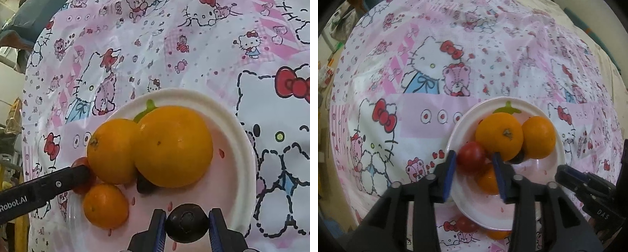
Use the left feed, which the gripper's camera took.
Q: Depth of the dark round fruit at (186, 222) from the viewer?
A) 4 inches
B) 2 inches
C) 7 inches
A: A)
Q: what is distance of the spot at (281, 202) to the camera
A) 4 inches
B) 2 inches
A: A)
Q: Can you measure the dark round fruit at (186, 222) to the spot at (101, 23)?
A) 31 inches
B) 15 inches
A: B)
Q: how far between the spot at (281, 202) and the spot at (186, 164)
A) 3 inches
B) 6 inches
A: A)
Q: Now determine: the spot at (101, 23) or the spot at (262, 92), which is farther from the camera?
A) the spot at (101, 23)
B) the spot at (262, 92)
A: A)
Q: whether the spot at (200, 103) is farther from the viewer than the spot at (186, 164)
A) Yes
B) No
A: A)
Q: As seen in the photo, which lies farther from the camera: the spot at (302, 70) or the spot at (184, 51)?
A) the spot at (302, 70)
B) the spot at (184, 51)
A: B)
